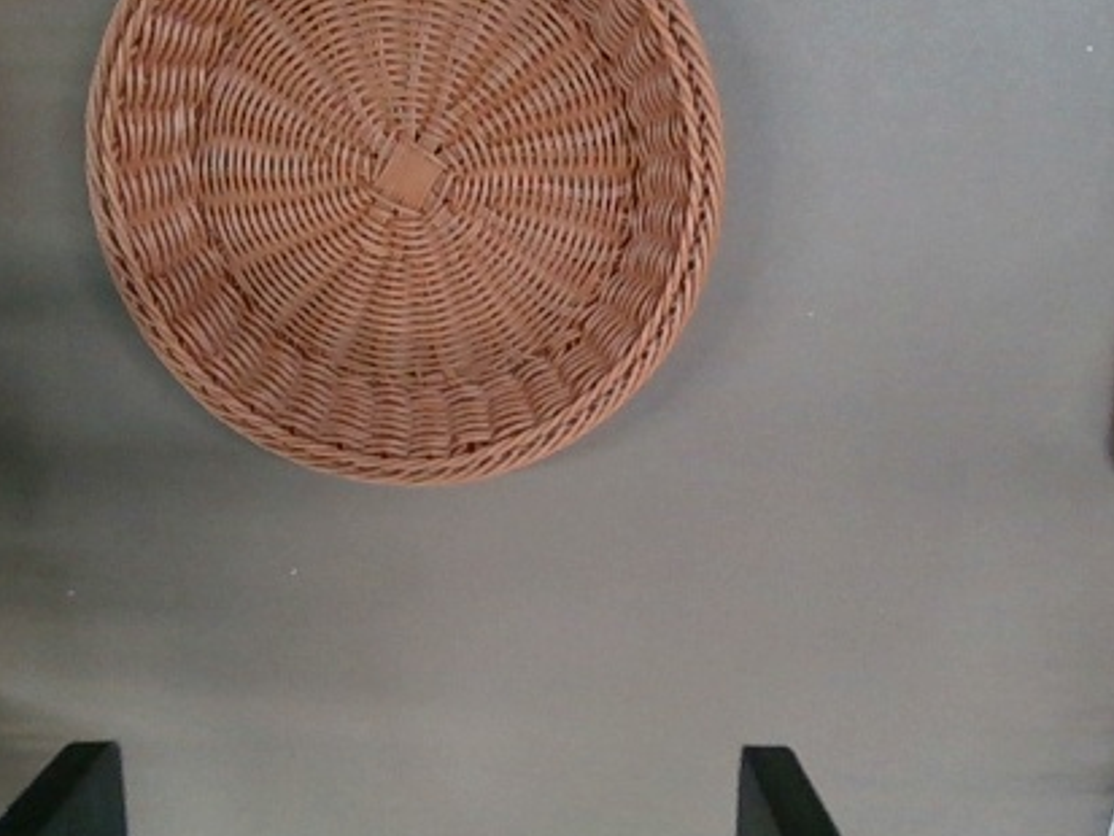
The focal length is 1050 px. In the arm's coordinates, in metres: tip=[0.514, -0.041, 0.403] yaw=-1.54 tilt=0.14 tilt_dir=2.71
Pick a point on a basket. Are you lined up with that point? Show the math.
Basket: pixel (405, 168)
Where the gripper would land: (534, 313)
Error right in the picture ≈ -0.063 m
Error up in the picture ≈ 0.073 m
Picture right, in the arm's axes = (cos(yaw), sin(yaw)) = (cos(-1.54), sin(-1.54)) = (0.031, -1.000)
Picture up, in the arm's axes = (-sin(yaw), cos(yaw)) = (1.000, 0.031)
Move = error right × picture right + error up × picture up = -0.063 × (0.031, -1.000) + 0.073 × (1.000, 0.031) = (0.071, 0.065) m
Goal = tip + move = (0.514, -0.041) + (0.071, 0.065) = (0.585, 0.024) m
Length of the move = √(0.071² + 0.065²) = 0.096 m
Lined up (within 0.02 m)? 0.096 ≥ 0.02, so no
